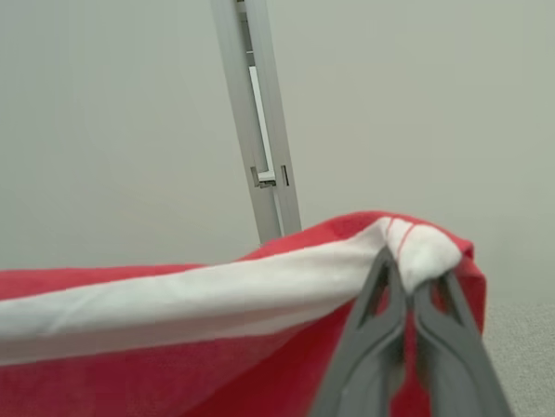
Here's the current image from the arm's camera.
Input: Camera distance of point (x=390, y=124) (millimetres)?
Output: Approximately 738 millimetres.
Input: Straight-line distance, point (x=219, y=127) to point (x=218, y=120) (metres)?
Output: Approximately 0.011 metres.
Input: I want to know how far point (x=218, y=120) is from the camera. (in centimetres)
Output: Approximately 81.3 centimetres.
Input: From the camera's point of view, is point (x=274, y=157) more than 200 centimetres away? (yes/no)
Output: No.
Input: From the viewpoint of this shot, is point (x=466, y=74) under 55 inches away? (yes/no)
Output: Yes.
